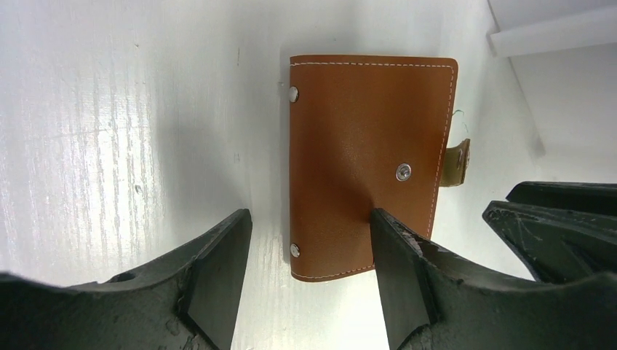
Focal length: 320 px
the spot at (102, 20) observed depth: 0.117m.
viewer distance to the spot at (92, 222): 0.131m.
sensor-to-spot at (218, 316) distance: 0.098m.
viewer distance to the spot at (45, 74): 0.115m.
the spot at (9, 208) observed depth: 0.120m.
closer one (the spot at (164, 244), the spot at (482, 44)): The spot at (164, 244).
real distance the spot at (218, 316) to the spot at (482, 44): 0.188m.
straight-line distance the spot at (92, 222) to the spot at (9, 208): 0.027m.
